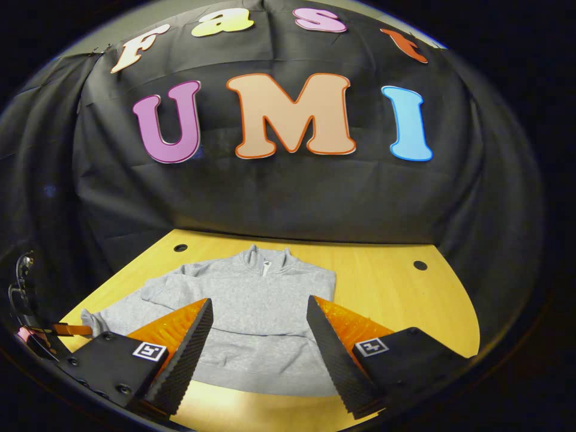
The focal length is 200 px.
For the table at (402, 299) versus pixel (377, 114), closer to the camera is the table at (402, 299).
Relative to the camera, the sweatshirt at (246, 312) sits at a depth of 14.2 inches.
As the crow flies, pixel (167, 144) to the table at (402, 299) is 35.1 inches.
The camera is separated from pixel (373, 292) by 17.3 inches.
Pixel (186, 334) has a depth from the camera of 3.1 inches.
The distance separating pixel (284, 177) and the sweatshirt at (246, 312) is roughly 17.3 inches.
